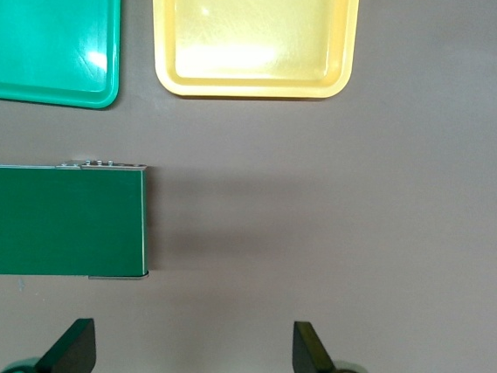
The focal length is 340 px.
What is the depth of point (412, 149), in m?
0.512
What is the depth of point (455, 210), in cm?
54.0
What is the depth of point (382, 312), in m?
0.582
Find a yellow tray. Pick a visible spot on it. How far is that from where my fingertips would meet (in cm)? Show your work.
Where the fingertips would meet: pixel (197, 329), depth ≈ 16.4 cm
Yellow tray: pixel (224, 45), depth ≈ 46.4 cm
Forward = object depth - fingertip depth = 46.4 - 16.4 = 30.0 cm
Right of the fingertips ≈ 1.7 cm
Down from the fingertips ≈ -28.2 cm
Distance = √(forward² + right² + down²) = √(30.0² + 1.7² + (-28.2)²) = 41.2 cm
